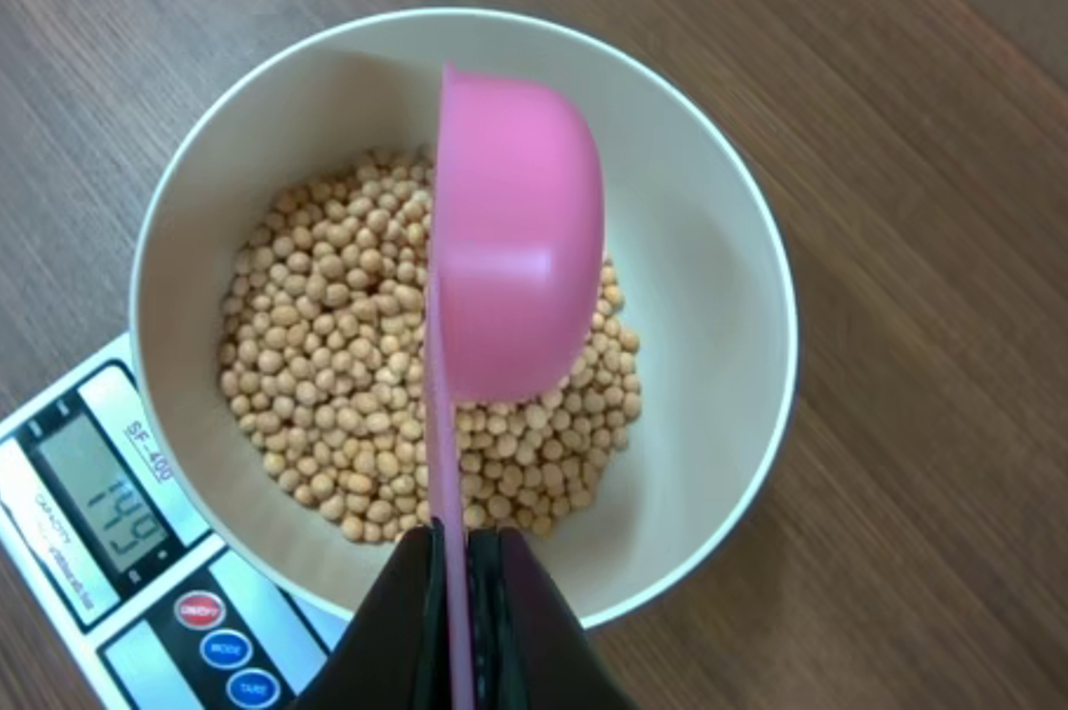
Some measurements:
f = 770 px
Operator: What's the display's width? Report lengths in m.
Robot: About 0.019 m.
Operator: how big is the display lengthwise
Report lengths in m.
Robot: About 0.049 m.
Operator: How far is the pink scoop at (518, 215) away from the display at (123, 523)? Report lengths in m.
Robot: About 0.182 m.
